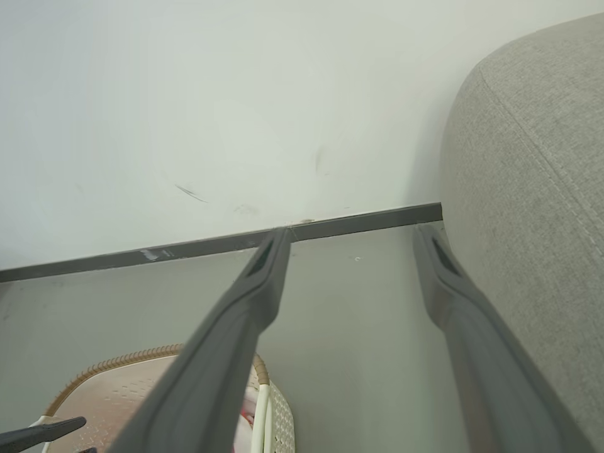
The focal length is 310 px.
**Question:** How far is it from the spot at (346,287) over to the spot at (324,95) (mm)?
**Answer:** 317 millimeters

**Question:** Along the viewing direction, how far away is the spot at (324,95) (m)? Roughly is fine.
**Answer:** 0.43 meters

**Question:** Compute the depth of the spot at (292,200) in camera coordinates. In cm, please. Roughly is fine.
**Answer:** 59 centimeters

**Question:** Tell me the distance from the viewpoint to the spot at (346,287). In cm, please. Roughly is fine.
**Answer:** 55 centimeters

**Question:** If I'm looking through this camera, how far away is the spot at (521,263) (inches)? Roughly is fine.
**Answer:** 7 inches

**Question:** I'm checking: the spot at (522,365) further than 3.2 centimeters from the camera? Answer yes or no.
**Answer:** Yes

